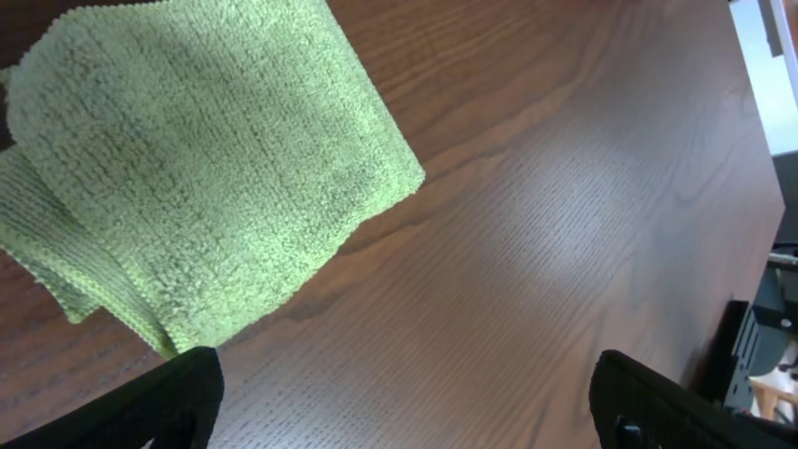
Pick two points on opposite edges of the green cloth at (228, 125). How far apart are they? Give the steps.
Real span ≈ 15.9 cm
Opposite edges: (16, 258), (351, 48)
Span in the image = √((351 - 16)² + (258 - 48)²) = 395 px
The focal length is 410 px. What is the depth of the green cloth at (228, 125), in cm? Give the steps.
Distance from the camera = focal length × real span / span in the image = 410 × 15.9 / 395 = 16.5 cm
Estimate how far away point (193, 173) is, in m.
0.153
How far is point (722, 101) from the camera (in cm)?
60.3
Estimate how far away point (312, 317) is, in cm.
21.5
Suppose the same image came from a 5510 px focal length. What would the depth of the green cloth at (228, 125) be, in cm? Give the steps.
Distance from the camera = focal length × real span / span in the image = 5510 × 15.9 / 395 = 221.8 cm
